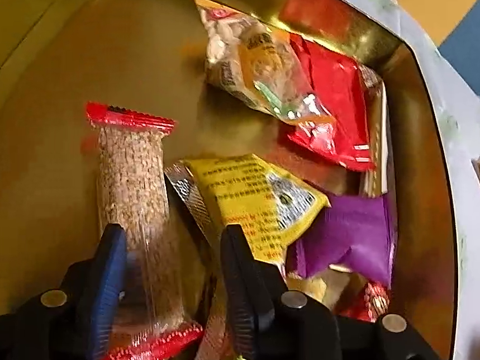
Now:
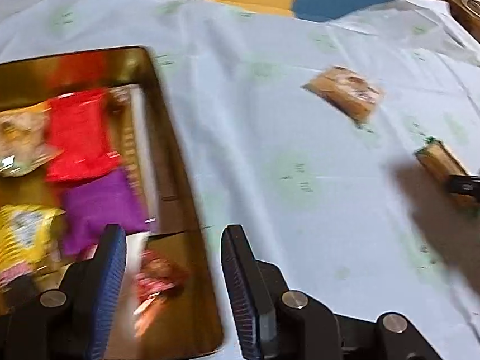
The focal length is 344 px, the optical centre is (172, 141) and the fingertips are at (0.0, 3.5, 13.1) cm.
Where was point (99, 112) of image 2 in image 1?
[353, 87]
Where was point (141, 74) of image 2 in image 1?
[385, 67]
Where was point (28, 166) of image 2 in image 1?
[285, 110]
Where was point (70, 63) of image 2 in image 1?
[312, 1]
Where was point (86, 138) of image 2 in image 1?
[343, 112]
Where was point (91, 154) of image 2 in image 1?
[348, 136]
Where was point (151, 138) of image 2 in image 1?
[388, 150]
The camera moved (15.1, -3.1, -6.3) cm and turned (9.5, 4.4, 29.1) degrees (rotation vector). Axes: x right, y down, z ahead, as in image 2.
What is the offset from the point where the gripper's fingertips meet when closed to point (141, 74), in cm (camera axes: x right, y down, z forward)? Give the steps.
Match in image 1: (385, 67)
Lens distortion: too large to triangulate
Estimated depth ~ 33.9 cm
Right of the camera = (x - centre x) * depth / focal length = (141 - 172) * 33.9 / 344 = -3.1 cm
Down from the camera = (y - centre y) * depth / focal length = (74 - 141) * 33.9 / 344 = -6.6 cm
Offset = (right, down, depth) - fingertips = (-3.1, -6.6, 33.9) - (0.0, 3.5, 13.1) = (-3.1, -10.1, 20.8) cm
Is that point where the fingertips would close? no
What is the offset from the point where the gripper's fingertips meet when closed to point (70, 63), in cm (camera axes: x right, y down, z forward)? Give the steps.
Match in image 1: (312, 1)
Lens distortion: too large to triangulate
Estimated depth ~ 32.5 cm
Right of the camera ~ -10.2 cm
Down from the camera ~ -7.8 cm
Offset = (right, down, depth) - fingertips = (-10.2, -7.8, 32.5) - (0.0, 3.5, 13.1) = (-10.2, -11.3, 19.4) cm
Is that point where the fingertips would close? no
